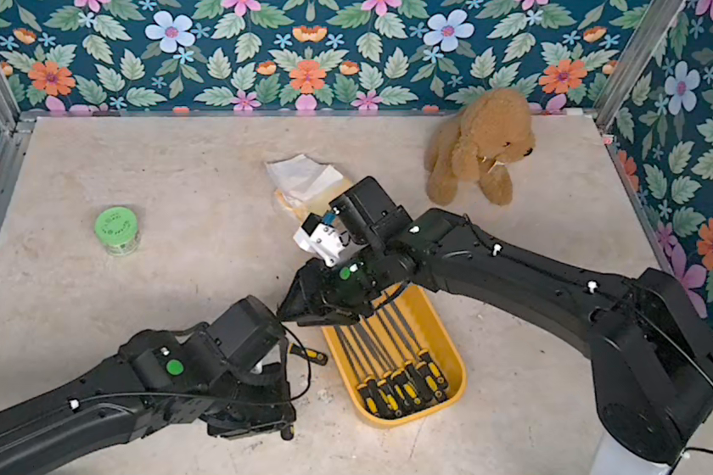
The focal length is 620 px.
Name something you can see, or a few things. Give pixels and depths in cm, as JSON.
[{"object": "file tool one", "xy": [432, 372], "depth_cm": 88.7}, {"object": "file tool seven", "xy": [368, 384], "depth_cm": 87.7}, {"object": "file tool eight", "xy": [319, 359], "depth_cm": 90.1}, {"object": "file tool five", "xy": [390, 382], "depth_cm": 87.7}, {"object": "file tool two", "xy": [420, 376], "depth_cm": 88.6}, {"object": "file tool six", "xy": [382, 386], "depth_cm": 87.7}]
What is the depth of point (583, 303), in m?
0.512
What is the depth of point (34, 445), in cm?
47.0
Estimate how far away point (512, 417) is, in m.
0.868
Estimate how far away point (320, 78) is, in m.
1.205
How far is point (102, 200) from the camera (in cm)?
110.2
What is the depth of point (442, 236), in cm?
64.2
